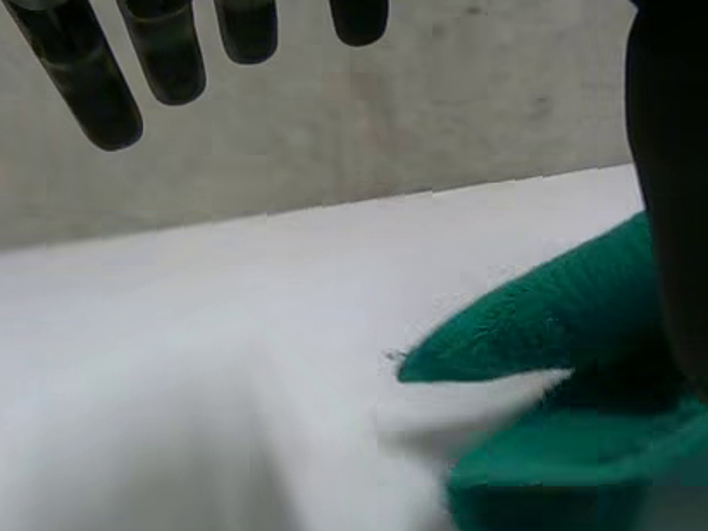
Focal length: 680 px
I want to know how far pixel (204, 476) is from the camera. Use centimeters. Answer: 24.1 cm.
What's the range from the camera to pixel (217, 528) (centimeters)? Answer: 21.4 cm.
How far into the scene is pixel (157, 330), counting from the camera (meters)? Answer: 0.376 m.
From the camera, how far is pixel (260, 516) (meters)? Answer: 0.218 m.
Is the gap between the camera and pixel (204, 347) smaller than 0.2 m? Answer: No.
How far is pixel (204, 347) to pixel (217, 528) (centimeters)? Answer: 14.3 cm.
